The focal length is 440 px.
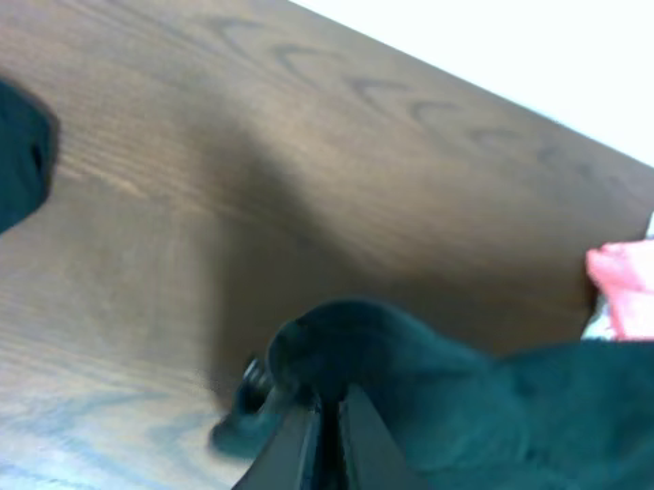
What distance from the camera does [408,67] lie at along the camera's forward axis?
654 mm

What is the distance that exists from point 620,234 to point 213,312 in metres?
0.661

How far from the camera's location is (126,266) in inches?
16.50

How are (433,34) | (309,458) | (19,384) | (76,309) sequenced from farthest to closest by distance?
1. (433,34)
2. (76,309)
3. (19,384)
4. (309,458)

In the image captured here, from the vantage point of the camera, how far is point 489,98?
70.2cm

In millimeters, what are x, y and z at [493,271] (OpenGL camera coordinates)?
(222, -35, -591)

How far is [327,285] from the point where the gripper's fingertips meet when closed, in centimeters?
39.8

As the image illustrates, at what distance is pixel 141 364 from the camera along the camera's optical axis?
0.397 metres

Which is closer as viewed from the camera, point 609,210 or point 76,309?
point 76,309

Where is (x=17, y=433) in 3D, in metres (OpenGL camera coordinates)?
(-0.248, -0.151, -0.348)

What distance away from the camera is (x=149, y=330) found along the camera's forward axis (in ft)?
1.341

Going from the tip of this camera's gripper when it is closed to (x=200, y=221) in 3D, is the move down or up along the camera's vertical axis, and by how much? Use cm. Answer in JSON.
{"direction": "up", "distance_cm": 5.9}

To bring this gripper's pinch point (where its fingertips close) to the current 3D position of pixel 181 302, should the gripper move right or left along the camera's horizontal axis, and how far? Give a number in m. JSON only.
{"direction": "left", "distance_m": 0.139}

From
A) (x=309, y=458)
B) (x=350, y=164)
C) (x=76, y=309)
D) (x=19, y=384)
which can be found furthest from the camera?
(x=350, y=164)

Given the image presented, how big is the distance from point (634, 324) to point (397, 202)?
0.382 m

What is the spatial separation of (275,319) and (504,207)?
0.380 m

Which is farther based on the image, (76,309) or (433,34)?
(433,34)

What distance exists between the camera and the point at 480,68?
2.224 feet

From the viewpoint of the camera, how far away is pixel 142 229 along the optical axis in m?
0.435

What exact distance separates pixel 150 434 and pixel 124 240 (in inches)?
7.13

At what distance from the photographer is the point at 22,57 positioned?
1.453 ft

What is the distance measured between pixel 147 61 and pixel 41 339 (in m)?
0.316

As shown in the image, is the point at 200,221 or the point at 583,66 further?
the point at 583,66

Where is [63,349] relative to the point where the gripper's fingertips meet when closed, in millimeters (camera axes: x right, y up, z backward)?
(-226, -56, -283)

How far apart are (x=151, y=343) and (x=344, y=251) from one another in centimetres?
22.7

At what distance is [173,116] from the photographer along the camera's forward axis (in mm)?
487

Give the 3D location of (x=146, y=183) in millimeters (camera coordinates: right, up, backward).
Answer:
(-185, 64, -451)
